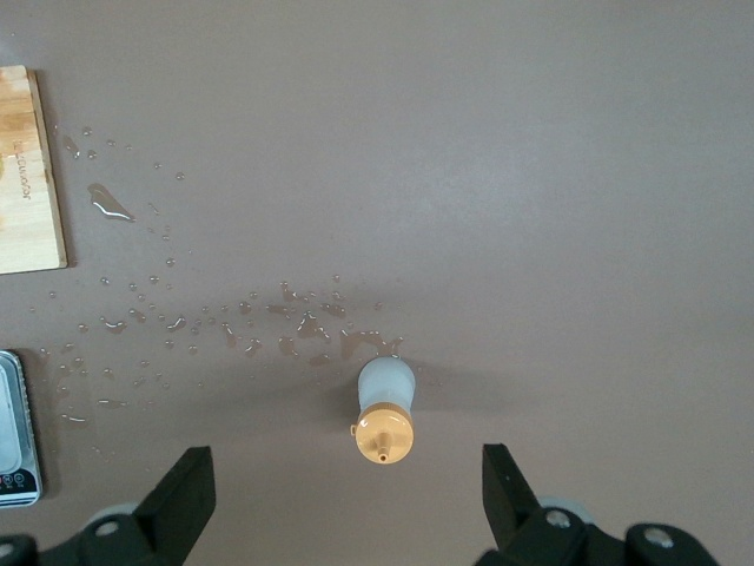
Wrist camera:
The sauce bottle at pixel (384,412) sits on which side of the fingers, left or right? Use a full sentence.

Relative to the gripper, the sauce bottle at pixel (384,412) is on the right.

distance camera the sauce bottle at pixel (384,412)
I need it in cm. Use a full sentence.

Seen from the camera, the sauce bottle at pixel (384,412) lies at a depth of 41.6 centimetres.

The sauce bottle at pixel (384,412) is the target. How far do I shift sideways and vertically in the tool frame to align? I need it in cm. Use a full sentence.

To line the gripper up with the sauce bottle at pixel (384,412) in its own frame, it should move 1.7 centimetres to the right and 8.5 centimetres down.

